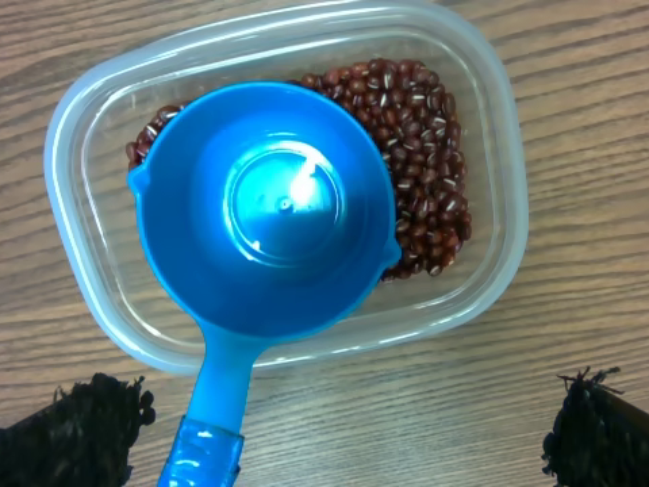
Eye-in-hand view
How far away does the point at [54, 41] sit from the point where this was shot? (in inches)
8.3 inches
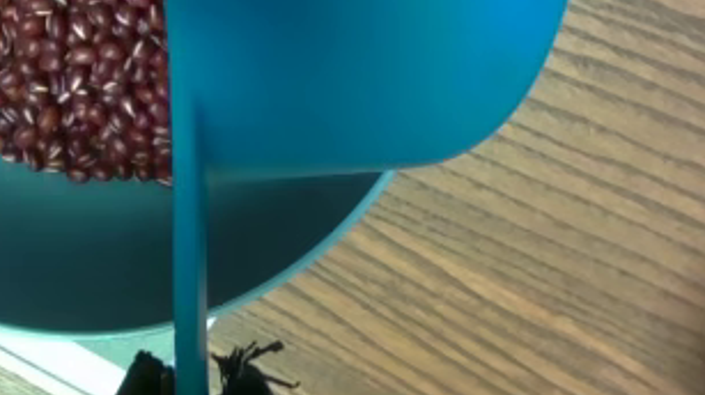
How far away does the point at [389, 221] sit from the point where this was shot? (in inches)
10.9 inches
